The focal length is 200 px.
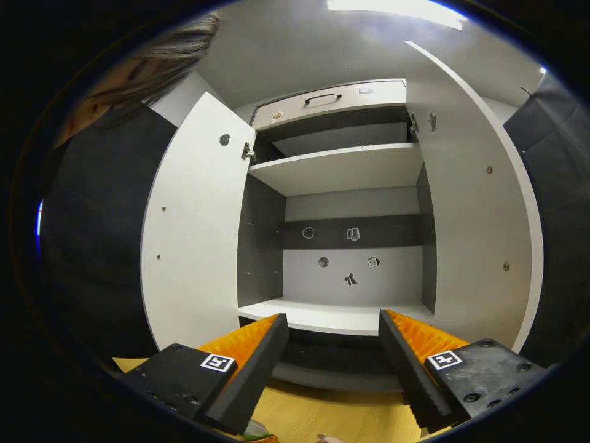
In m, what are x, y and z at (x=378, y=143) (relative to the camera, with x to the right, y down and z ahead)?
(0.292, -0.325, 0.612)

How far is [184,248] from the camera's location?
0.348 m

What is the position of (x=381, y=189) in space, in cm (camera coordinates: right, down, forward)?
(30.0, -12.9, 63.2)

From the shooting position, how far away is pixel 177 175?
13.13 inches

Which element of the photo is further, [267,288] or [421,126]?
[267,288]

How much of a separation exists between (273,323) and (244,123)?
58.9 centimetres

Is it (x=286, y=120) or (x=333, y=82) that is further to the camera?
(x=333, y=82)

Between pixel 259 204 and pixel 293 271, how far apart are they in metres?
0.313

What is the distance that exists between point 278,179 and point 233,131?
0.770 feet

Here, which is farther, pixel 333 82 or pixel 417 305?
pixel 333 82

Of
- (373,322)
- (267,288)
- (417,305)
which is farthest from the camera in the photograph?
(267,288)

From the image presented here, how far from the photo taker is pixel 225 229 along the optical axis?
0.465 m

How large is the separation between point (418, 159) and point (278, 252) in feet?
1.906

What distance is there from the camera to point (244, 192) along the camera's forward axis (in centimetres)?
55.3

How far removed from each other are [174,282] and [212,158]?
31.7cm

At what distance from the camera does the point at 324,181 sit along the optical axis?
0.625 m

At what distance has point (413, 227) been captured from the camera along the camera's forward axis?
0.555 m

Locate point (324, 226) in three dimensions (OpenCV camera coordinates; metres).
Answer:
(0.106, 0.022, 0.707)

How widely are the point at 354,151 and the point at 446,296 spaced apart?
403mm

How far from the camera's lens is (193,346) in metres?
0.301

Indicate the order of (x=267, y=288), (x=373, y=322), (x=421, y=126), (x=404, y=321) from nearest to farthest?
(x=404, y=321)
(x=421, y=126)
(x=373, y=322)
(x=267, y=288)

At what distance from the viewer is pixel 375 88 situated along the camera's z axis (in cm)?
43.2

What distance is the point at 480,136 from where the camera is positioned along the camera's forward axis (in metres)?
0.102
